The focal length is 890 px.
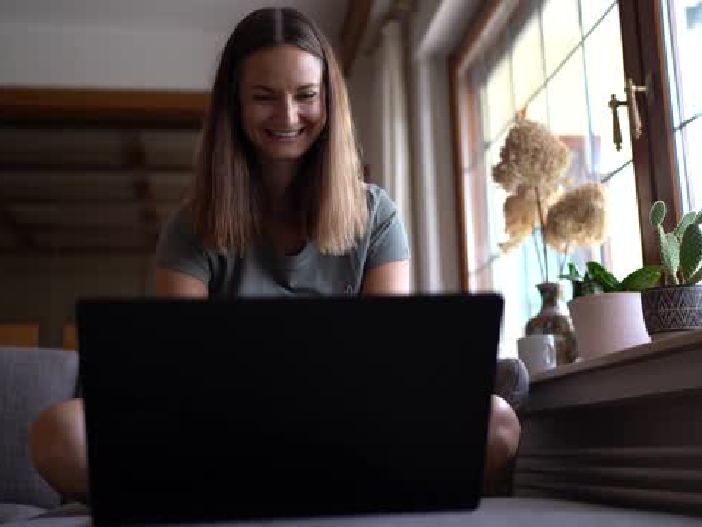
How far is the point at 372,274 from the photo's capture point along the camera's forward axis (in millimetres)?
1383

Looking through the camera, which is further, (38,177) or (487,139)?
(38,177)

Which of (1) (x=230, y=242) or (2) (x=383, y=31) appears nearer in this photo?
(1) (x=230, y=242)

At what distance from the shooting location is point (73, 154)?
18.2ft

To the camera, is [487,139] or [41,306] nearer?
[487,139]

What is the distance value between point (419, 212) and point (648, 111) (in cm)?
145

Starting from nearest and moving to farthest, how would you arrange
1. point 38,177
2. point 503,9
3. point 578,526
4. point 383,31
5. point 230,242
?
point 578,526
point 230,242
point 503,9
point 383,31
point 38,177

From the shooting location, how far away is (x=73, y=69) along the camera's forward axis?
3797 mm

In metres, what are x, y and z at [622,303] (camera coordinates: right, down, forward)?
(0.45, 0.07, 1.50)

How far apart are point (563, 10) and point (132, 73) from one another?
83.4 inches

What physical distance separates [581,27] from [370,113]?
1.70 metres

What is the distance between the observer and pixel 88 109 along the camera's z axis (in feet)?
12.4

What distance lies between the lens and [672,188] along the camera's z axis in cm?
176

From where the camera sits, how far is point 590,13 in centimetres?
221

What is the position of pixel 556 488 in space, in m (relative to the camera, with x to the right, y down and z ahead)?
(0.32, 0.35, 1.41)

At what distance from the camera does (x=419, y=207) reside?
10.7ft

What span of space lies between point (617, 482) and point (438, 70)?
7.89ft

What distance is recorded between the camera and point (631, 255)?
1.99 metres

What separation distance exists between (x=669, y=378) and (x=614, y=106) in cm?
92

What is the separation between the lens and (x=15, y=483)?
1.81 meters

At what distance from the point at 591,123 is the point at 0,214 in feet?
19.1

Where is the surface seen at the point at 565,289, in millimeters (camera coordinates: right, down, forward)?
(561, 67, 2343)

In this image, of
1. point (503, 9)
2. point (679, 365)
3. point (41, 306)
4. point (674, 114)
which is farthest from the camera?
point (41, 306)
